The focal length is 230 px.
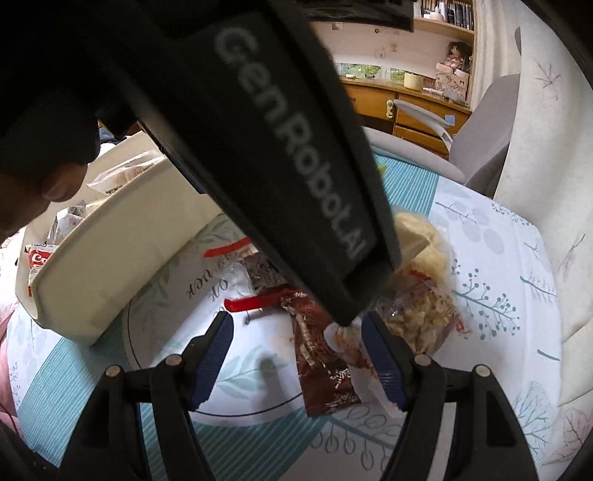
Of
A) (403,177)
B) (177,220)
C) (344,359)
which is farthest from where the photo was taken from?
(403,177)

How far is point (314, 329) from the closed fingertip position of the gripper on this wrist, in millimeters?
13

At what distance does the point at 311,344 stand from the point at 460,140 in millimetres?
758

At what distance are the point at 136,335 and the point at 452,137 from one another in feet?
3.774

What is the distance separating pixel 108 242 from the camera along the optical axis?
0.398 ft

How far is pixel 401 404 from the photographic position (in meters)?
0.061

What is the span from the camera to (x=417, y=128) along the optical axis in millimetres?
817

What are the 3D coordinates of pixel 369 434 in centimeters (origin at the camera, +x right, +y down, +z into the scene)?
(4.2, 10.6, 9.7)

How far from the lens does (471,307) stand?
0.478ft

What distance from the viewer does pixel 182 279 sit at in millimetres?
178

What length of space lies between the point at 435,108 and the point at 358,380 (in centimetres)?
106.9

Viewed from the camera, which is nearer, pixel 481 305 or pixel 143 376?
pixel 143 376

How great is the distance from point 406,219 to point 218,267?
166 millimetres

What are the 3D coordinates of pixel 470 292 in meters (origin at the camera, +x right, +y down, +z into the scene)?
(0.152, 0.033, 0.155)

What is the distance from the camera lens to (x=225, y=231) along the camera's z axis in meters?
0.217

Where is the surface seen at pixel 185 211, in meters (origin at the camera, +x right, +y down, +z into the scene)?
(-0.101, -0.040, 0.183)

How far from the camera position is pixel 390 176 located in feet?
0.910

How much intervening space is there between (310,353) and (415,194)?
23.1 centimetres

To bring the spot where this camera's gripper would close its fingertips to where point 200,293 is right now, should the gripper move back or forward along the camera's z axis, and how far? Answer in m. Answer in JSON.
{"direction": "forward", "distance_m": 0.039}

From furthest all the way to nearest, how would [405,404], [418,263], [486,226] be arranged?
[486,226], [418,263], [405,404]

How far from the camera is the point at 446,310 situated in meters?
0.115

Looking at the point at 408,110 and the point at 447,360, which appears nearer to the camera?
the point at 447,360

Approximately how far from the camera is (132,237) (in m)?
0.142

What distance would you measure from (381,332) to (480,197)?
313mm

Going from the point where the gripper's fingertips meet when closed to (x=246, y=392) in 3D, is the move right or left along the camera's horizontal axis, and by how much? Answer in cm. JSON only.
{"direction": "left", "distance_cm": 3.3}

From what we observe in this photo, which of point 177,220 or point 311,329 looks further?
point 177,220

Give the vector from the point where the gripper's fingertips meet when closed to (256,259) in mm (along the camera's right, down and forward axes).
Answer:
(-30, -34, 26)
